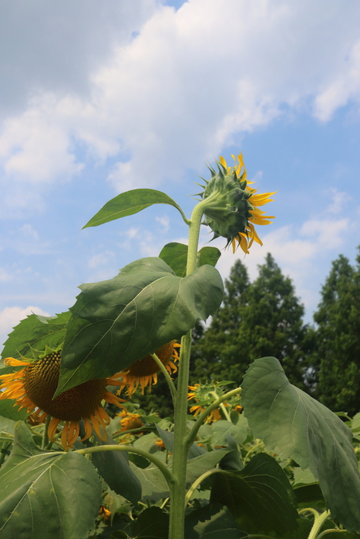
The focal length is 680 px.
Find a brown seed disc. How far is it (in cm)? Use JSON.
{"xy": [68, 399], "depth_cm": 98.4}
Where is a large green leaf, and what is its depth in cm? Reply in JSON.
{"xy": [134, 316], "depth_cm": 86.1}
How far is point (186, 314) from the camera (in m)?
0.86
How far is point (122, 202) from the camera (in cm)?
112.0
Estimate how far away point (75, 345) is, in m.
0.84
